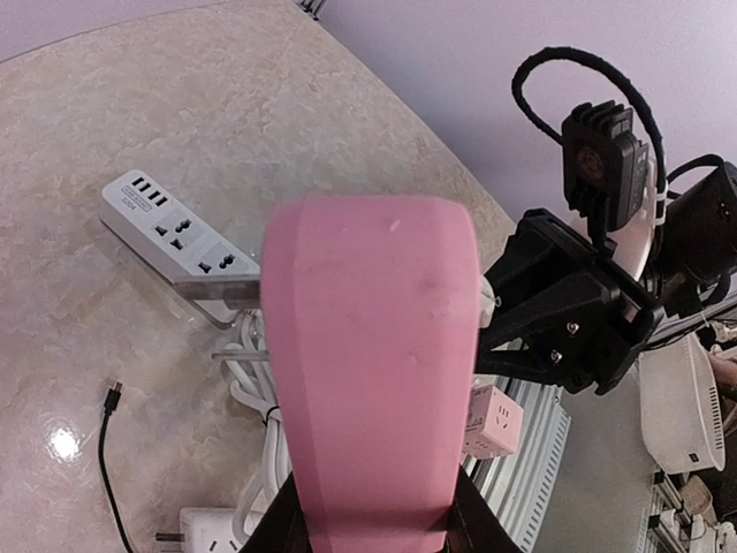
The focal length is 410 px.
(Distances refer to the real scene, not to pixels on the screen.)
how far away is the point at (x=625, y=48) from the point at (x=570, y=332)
That's roughly 60.5cm.

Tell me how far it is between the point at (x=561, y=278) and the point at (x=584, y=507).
Looks like 51.9cm.

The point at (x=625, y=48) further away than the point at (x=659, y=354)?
No

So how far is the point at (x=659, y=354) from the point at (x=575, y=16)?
They're about 71.5cm apart.

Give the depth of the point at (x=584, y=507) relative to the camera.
49.9cm, roughly.

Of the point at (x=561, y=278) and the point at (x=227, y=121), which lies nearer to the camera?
The point at (x=561, y=278), it seems.

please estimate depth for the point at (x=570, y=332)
18.6cm.

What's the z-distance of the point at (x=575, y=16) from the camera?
It's roughly 51.9cm from the lens.

